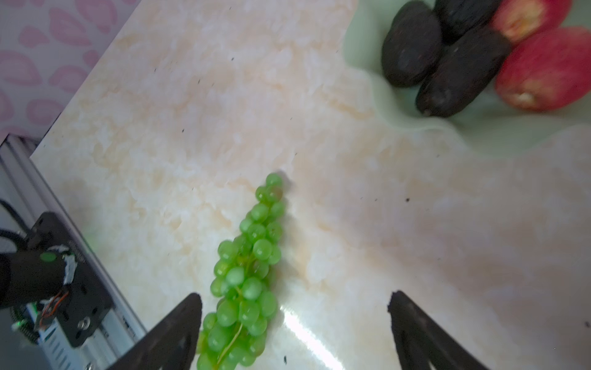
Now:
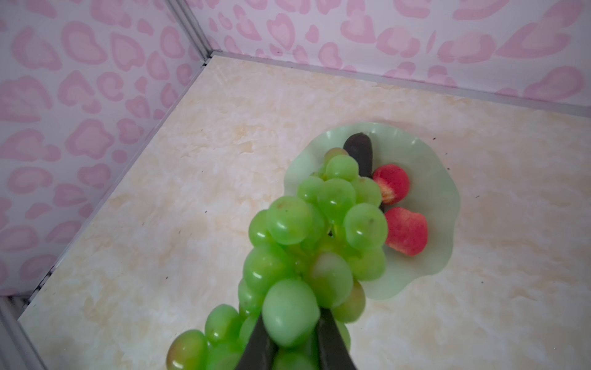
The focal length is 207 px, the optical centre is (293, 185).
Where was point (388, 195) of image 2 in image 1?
[529, 24]
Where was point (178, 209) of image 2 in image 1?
[198, 55]
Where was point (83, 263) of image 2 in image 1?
[90, 108]
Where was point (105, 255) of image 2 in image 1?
[113, 101]
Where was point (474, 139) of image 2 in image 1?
out of view
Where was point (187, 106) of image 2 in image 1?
out of view
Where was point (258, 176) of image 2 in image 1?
[307, 16]
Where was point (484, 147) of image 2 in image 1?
out of view
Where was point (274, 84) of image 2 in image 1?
out of view
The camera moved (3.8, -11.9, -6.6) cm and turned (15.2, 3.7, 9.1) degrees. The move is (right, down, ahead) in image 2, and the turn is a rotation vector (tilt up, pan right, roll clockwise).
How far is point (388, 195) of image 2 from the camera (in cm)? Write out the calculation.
In image 1: (529, 24)
Lens distortion: small, but non-square pixels can throw off triangulation
Estimated depth ≈ 28.5 cm
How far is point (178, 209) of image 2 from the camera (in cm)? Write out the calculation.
In image 1: (198, 55)
Lens distortion: small, but non-square pixels can throw off triangulation
Estimated depth ≈ 41.4 cm
